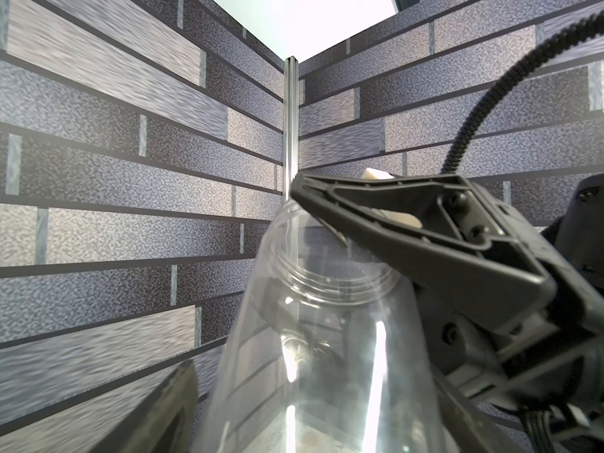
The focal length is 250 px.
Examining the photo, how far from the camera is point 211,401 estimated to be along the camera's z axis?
8.1 centimetres

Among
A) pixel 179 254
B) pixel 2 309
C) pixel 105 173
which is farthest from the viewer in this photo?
pixel 179 254

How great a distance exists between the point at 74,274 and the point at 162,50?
1.316 feet

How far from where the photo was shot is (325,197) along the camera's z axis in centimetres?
10.0

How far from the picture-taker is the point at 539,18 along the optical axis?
46.6 cm

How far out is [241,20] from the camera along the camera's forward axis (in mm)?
639

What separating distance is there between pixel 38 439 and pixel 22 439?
0.017 metres

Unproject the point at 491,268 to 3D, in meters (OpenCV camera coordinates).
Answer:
(0.060, 0.013, 0.081)

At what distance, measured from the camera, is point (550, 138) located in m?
0.454

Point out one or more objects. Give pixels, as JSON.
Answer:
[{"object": "jar", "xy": [325, 333]}]

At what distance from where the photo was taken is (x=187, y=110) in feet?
1.711

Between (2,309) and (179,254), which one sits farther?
(179,254)

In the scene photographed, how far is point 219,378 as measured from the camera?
0.293ft

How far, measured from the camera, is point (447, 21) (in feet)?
1.797

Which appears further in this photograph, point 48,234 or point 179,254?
point 179,254

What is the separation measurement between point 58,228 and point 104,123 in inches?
6.53

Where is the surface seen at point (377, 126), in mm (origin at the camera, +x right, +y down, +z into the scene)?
(188, -231, 630)

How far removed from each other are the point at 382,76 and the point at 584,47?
348 mm
